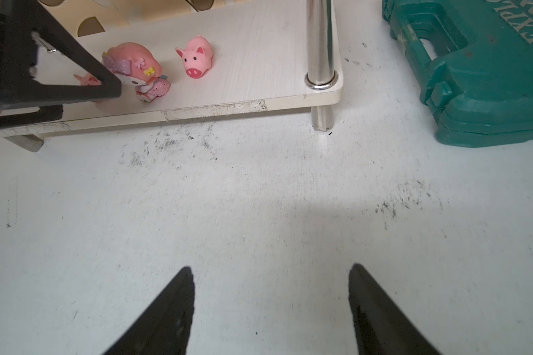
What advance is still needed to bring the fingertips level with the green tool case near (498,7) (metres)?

Measured along the approach axis, the fingertips are short of the green tool case near (498,7) by 0.202 m.

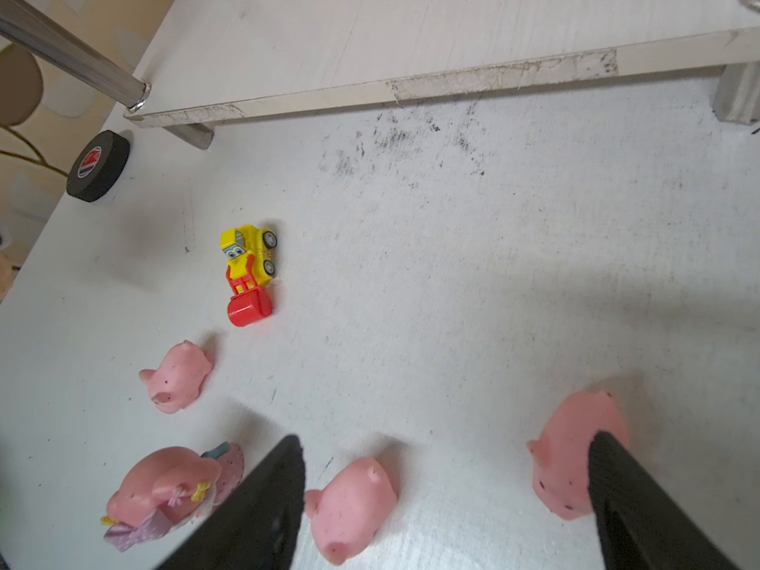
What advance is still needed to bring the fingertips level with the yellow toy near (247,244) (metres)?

Measured along the approach axis, the fingertips are short of the yellow toy near (247,244) by 0.184 m.

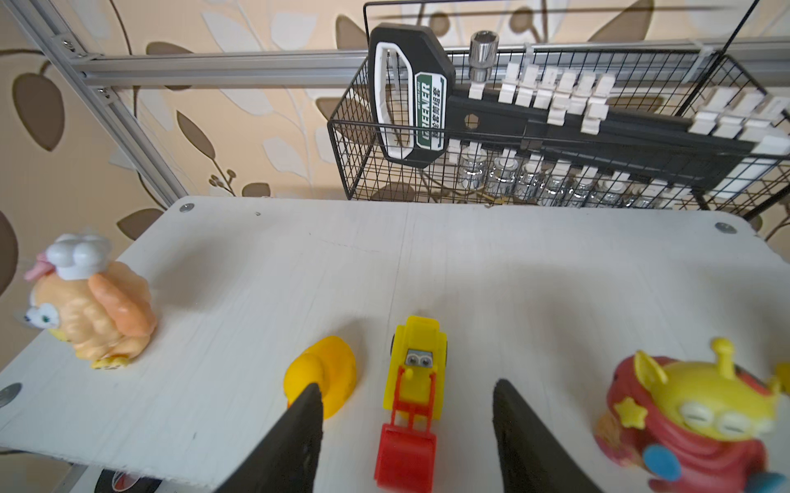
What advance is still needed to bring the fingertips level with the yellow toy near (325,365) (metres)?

Measured along the approach axis, the fingertips are short of the yellow toy near (325,365) by 0.044 m.

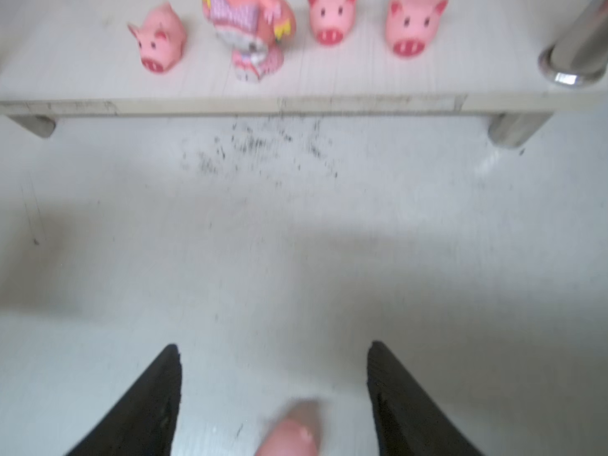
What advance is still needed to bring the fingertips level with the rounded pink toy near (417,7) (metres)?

Measured along the approach axis, the fingertips are short of the rounded pink toy near (417,7) by 0.148 m.

